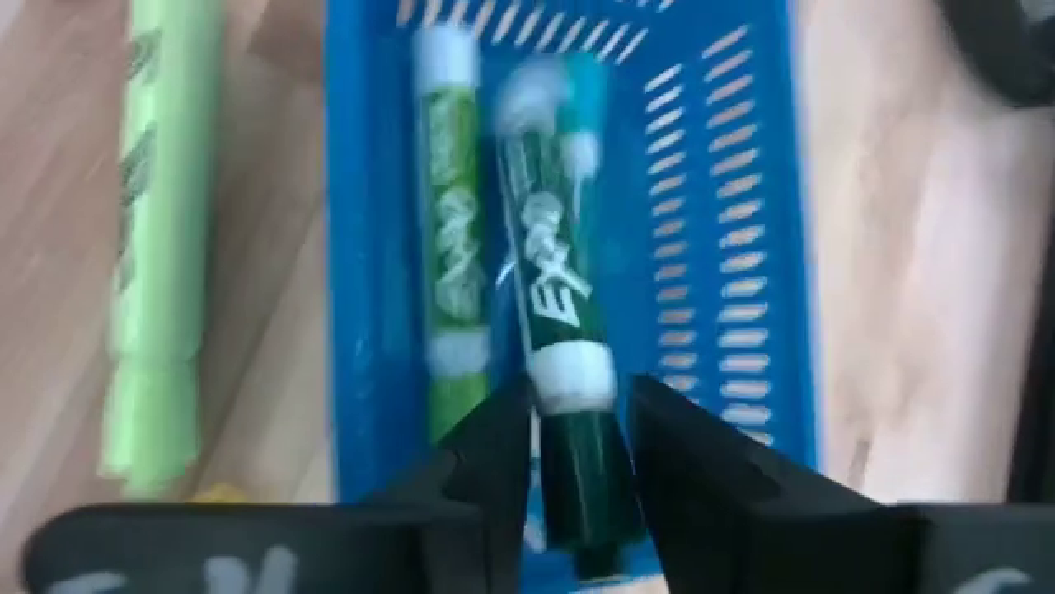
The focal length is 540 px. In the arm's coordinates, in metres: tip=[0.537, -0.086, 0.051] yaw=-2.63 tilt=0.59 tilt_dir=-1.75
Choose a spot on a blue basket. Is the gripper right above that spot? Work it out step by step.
Blue basket: at (724, 248)
Where the gripper would land: (582, 391)
Error right in the picture ≈ 0.059 m
Error up in the picture ≈ 0.038 m
Picture right, in the arm's axes = (cos(yaw), sin(yaw)) = (cos(-2.63), sin(-2.63)) = (-0.872, -0.490)
Picture up, in the arm's axes = (-sin(yaw), cos(yaw)) = (0.490, -0.872)
Move = error right × picture right + error up × picture up = 0.059 × (-0.872, -0.490) + 0.038 × (0.490, -0.872) = (-0.033, -0.062) m
Target = tip + move = (0.537, -0.086) + (-0.033, -0.062) = (0.504, -0.148) m
Length of the move = √((-0.033)² + (-0.062)²) = 0.070 m
Lined up (within 0.02 m)? 0.070 ≥ 0.02, so no
